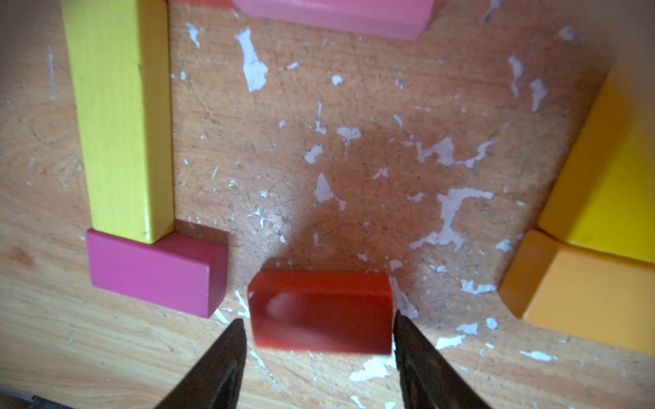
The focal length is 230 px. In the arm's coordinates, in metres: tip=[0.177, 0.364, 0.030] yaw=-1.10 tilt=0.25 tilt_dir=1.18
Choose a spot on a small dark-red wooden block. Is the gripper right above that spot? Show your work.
Small dark-red wooden block: pixel (321, 311)
Going straight down, the gripper lands at: (322, 330)
Error right in the picture ≈ 0.000 m
Error up in the picture ≈ 0.009 m
Picture right, in the arm's axes = (cos(yaw), sin(yaw)) = (cos(-1.10), sin(-1.10)) = (0.454, -0.891)
Picture up, in the arm's axes = (-sin(yaw), cos(yaw)) = (0.891, 0.454)
Move = error right × picture right + error up × picture up = 0.000 × (0.454, -0.891) + 0.009 × (0.891, 0.454) = (0.008, 0.004) m
New position = tip + move = (0.177, 0.364) + (0.008, 0.004) = (0.185, 0.368) m
Length of the move = √(0.008² + 0.004²) = 0.009 m
Lined up (within 0.02 m)? 0.009 < 0.02, so yes
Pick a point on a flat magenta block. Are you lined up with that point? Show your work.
Flat magenta block: pixel (152, 273)
Going straight down, the gripper lands at: (322, 330)
Error right in the picture ≈ -0.077 m
Error up in the picture ≈ 0.017 m
Picture right, in the arm's axes = (cos(yaw), sin(yaw)) = (cos(-1.10), sin(-1.10)) = (0.454, -0.891)
Picture up, in the arm's axes = (-sin(yaw), cos(yaw)) = (0.891, 0.454)
Move = error right × picture right + error up × picture up = -0.077 × (0.454, -0.891) + 0.017 × (0.891, 0.454) = (-0.020, 0.076) m
New position = tip + move = (0.177, 0.364) + (-0.020, 0.076) = (0.157, 0.440) m
Length of the move = √((-0.020)² + 0.076²) = 0.079 m
Lined up (within 0.02 m)? 0.079 ≥ 0.02, so no
